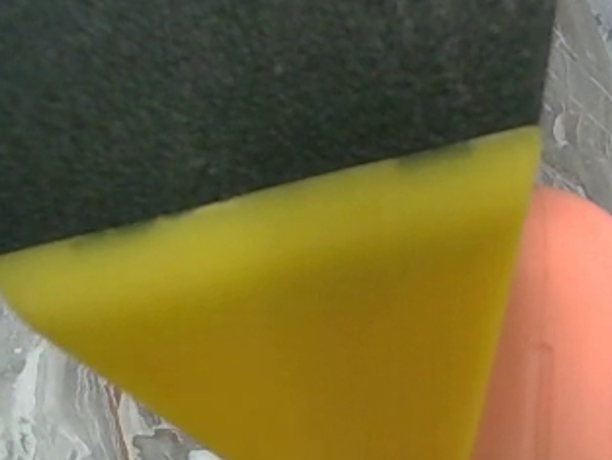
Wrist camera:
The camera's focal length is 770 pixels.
Tell me which of the surface at [562, 243] and the surface at [20, 343] sits nearer to the lens. Use a full sentence. The nearer to the camera, of the surface at [562, 243] and the surface at [20, 343], is the surface at [562, 243].
Please tell me the depth of the surface at [317, 75] as seen from the camera. Use a full sentence. The surface at [317, 75] is at a depth of 5.4 cm.
From this vantage point, how far off is the surface at [51, 198]? Use a full sentence. The picture puts the surface at [51, 198] at a depth of 5.8 cm.
How much deeper does the surface at [8, 421] sit in the image than the surface at [454, 177]? Use a full sentence. Relative to the surface at [454, 177], the surface at [8, 421] is further back by 24.7 cm.
At what distance from the camera does the surface at [20, 423] appear? Use a full sentence. The camera sees the surface at [20, 423] at a depth of 30.3 cm.
How far apart, point to point, are the surface at [20, 343] and the surface at [454, 177]? Reply in plain English. Straight-line distance, the surface at [20, 343] to the surface at [454, 177]: 29.0 cm.
Please compute the straight-line distance between the surface at [8, 421] and the surface at [562, 243]. Use a full sentence. From the surface at [8, 421] to the surface at [562, 243] it is 27.1 cm.
